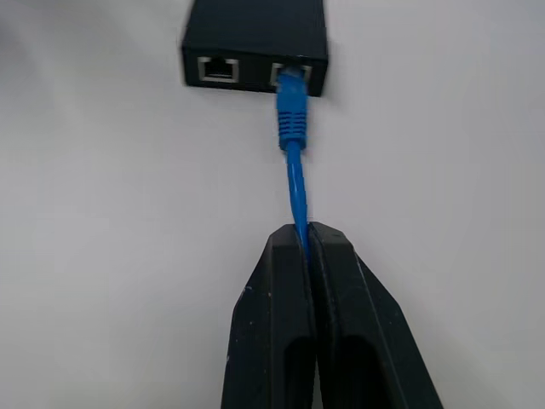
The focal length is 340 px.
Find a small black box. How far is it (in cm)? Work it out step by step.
Pixel: (239, 42)
Edge pixels: (181, 48), (327, 48)
Span in the image = 327 − 181 = 146 px
Physical span ≈ 5.5 cm
Distance from the camera = focal length × physical span / span in the image = 340 × 5.5 / 146 = 12.8 cm
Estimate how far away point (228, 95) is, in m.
0.136
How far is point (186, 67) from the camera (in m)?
0.128
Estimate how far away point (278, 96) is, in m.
0.119
